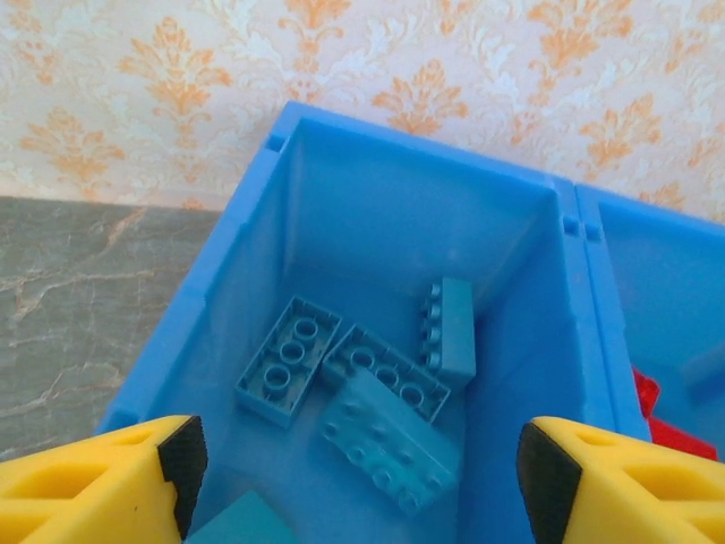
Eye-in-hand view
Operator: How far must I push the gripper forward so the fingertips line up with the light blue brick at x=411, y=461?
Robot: around 0.080 meters
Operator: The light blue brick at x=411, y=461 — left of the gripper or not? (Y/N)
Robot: N
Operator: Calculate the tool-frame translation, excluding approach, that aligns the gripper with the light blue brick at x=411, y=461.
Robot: right by 0.023 meters, down by 0.098 meters
